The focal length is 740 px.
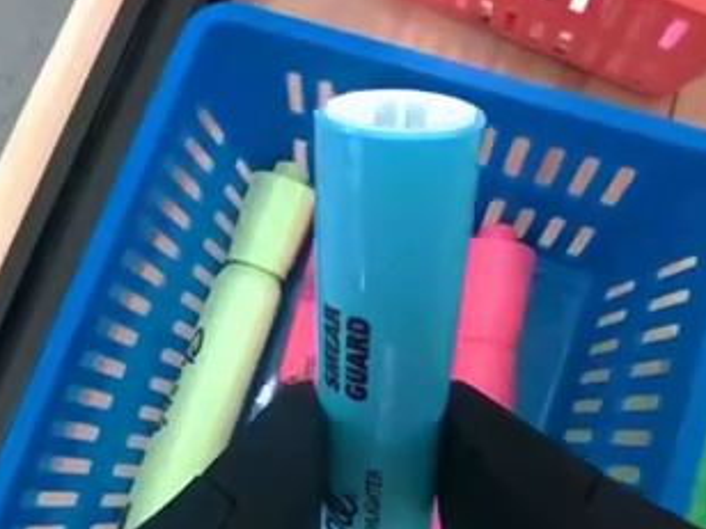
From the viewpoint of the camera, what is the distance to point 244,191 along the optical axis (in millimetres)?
182

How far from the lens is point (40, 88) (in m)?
0.207

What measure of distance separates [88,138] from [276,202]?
53 mm

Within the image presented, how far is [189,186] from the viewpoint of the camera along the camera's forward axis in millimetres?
158

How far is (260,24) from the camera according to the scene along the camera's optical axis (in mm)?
147

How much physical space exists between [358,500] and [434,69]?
0.085 metres

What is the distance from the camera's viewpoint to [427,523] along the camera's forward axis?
98 mm

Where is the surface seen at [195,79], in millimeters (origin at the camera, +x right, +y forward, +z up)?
(-32, 150, 37)

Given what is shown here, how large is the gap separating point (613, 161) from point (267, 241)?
0.078 meters

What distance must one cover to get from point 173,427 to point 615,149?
0.359ft

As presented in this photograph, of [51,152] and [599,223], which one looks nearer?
[599,223]

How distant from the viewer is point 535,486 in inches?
2.88

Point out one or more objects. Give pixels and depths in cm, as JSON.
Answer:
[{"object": "blue marker", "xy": [377, 330], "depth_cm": 8.3}, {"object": "blue bin", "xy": [127, 330], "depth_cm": 14.8}]

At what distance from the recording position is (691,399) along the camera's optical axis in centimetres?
12.5

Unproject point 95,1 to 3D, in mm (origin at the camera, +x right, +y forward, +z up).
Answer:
(-74, 211, 75)

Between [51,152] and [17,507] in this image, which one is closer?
[17,507]

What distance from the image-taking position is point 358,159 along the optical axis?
0.245 ft
